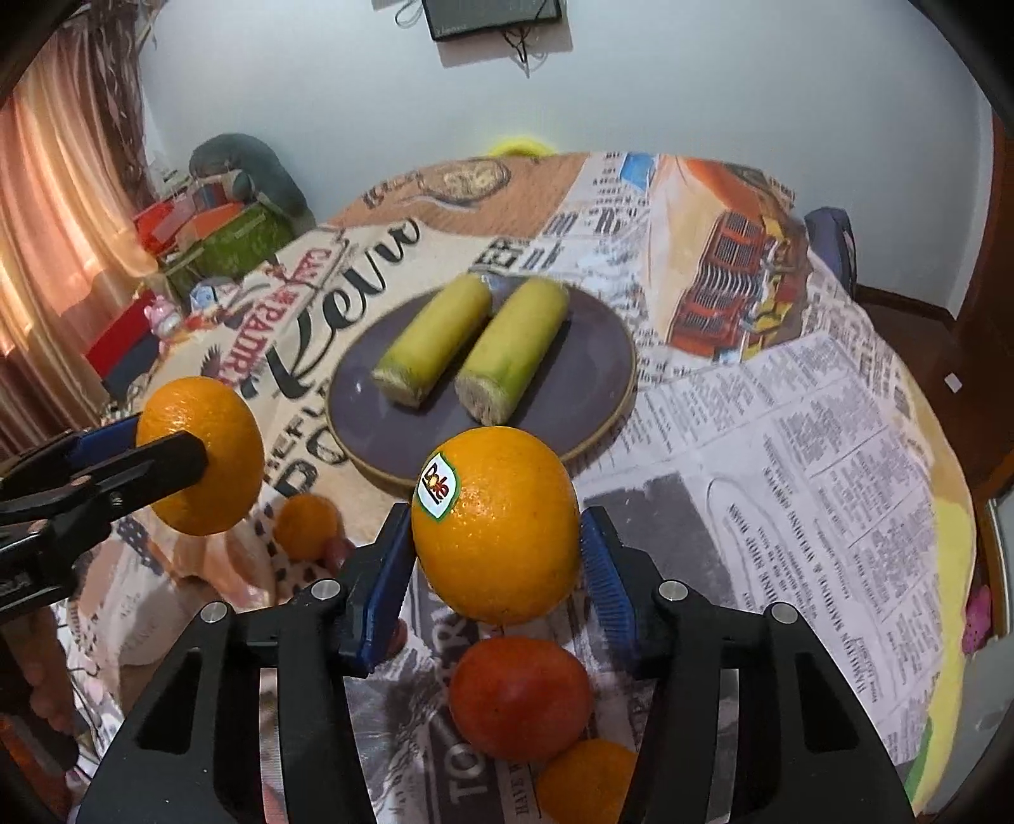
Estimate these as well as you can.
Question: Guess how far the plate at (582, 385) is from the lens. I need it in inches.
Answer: 8.8 inches

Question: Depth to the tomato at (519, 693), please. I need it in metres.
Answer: 0.100 metres

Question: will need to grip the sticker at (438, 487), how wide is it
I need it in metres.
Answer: 0.013 metres

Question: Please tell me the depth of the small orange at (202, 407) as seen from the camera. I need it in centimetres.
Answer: 12.0 centimetres

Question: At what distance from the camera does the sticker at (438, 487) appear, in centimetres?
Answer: 10.0 centimetres

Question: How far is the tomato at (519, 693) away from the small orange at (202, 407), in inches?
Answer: 5.9 inches

